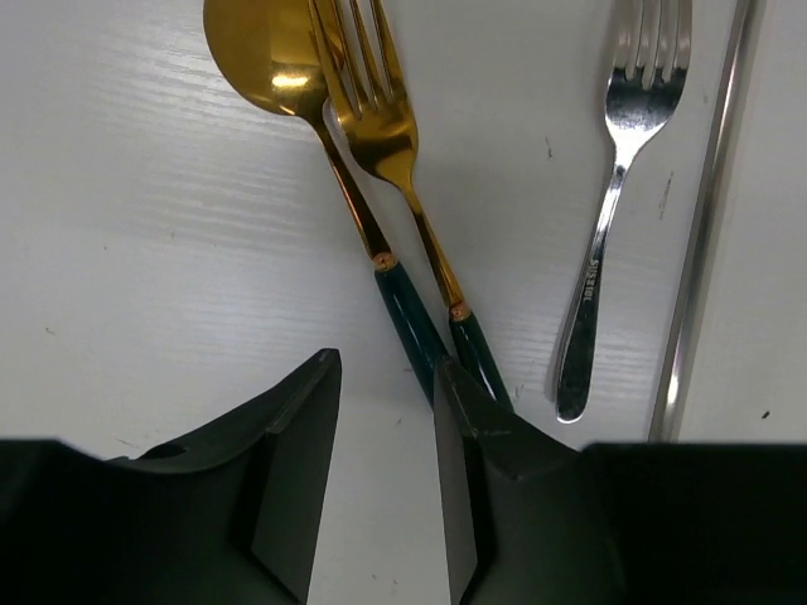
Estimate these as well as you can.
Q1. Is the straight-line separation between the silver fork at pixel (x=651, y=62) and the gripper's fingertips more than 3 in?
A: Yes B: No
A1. A

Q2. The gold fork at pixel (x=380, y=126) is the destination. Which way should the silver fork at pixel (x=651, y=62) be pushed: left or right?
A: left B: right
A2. A

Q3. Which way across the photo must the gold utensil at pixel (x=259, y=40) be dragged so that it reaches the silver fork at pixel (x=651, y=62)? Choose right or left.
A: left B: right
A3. B

